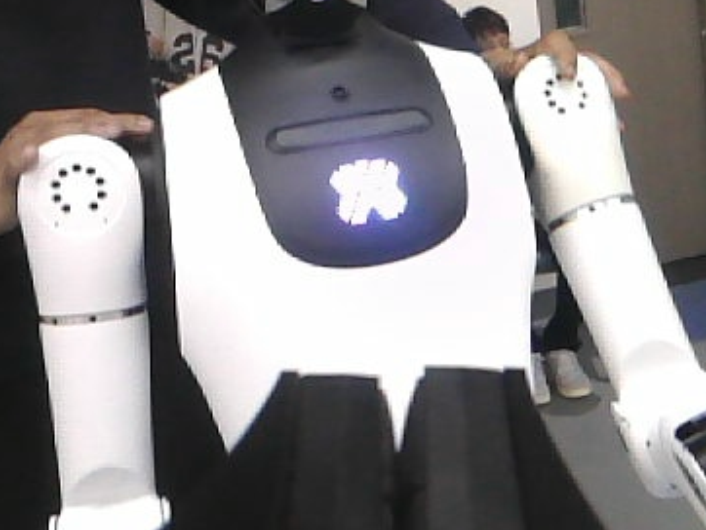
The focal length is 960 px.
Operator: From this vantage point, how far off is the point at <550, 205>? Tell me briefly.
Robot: The point at <550, 205> appears at a camera distance of 0.84 m.
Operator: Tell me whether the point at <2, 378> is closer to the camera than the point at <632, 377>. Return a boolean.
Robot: false
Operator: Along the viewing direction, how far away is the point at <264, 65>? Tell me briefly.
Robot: From where the picture was taken, the point at <264, 65> is about 0.78 m away.
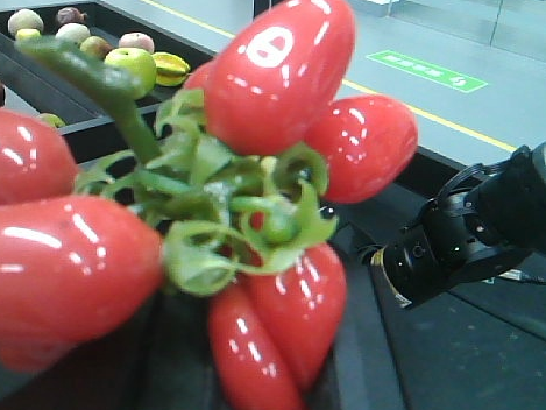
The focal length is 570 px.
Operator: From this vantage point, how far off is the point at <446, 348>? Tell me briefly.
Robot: The point at <446, 348> appears at a camera distance of 0.64 m.
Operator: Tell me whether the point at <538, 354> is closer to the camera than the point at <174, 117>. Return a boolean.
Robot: false
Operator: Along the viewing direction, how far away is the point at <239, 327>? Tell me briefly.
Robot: From where the picture was taken, the point at <239, 327> is about 0.09 m away.
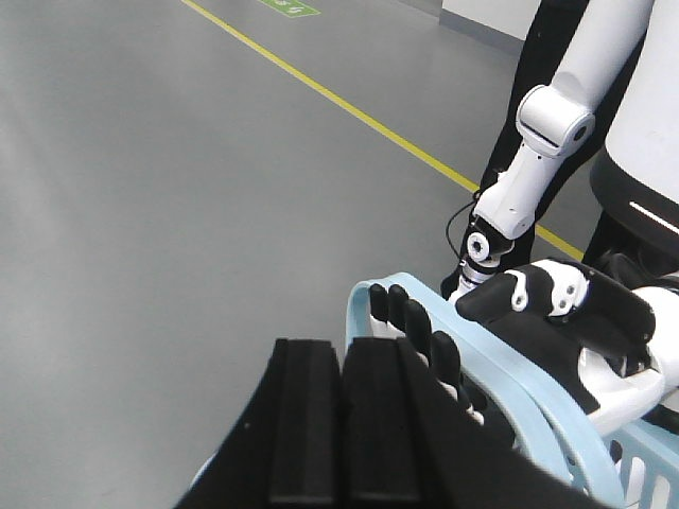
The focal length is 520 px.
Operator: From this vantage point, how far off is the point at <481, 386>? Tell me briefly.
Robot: The point at <481, 386> appears at a camera distance of 0.29 m.
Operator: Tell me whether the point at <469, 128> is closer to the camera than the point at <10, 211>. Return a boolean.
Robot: false
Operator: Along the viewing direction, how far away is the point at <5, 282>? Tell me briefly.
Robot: From where the picture was taken, the point at <5, 282> is about 1.50 m away.
